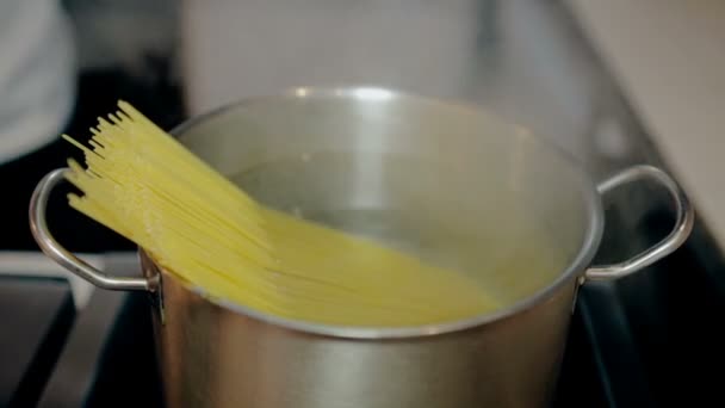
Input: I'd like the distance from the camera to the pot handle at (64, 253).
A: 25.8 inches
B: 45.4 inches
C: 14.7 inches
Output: A: 25.8 inches
